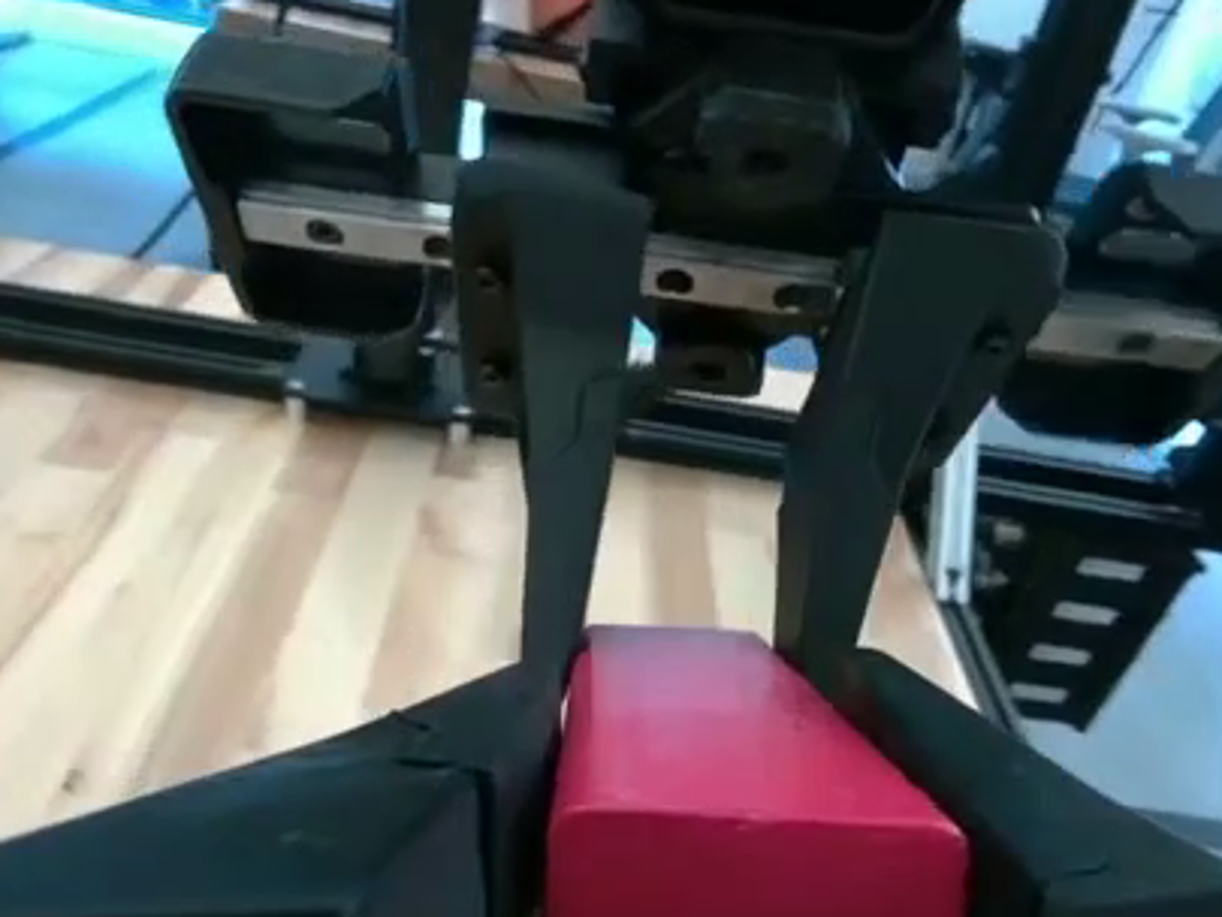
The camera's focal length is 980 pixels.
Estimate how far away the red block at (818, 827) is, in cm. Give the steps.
Physical size ≈ 2.9 cm
Edge pixels: (553, 813), (962, 836)
Size in the image = √((962 − 553)² + (836 − 813)²) = 410 px
Depth = focal length × physical size / size in the image = 980 × 2.9 / 410 = 6.9 cm
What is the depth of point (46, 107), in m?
3.55
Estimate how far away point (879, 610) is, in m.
0.59
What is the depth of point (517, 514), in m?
0.59
